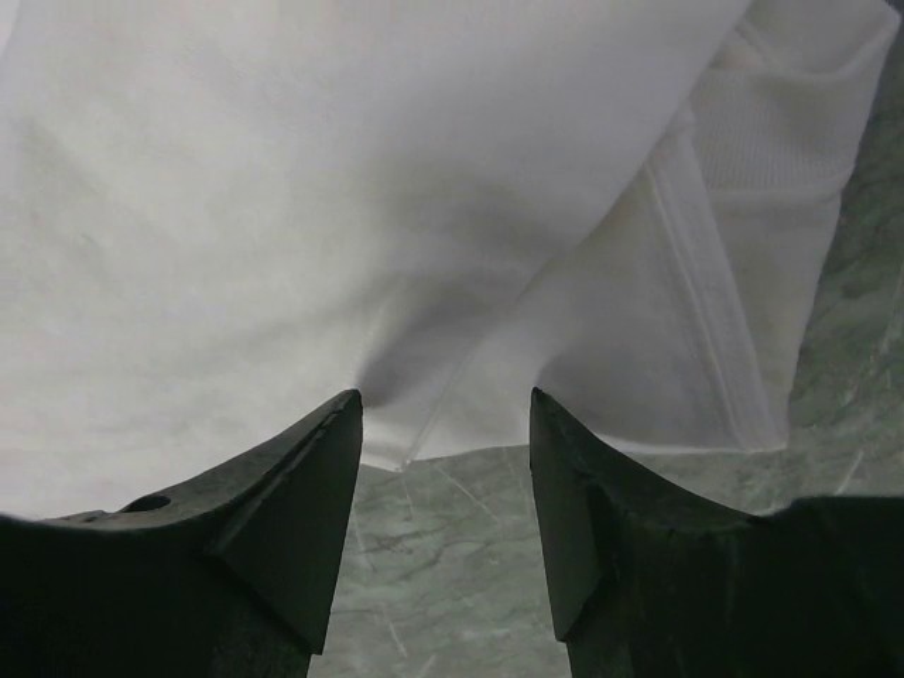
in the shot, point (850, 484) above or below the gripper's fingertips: below
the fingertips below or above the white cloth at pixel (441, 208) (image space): below
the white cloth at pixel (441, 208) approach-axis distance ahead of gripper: 19 millimetres
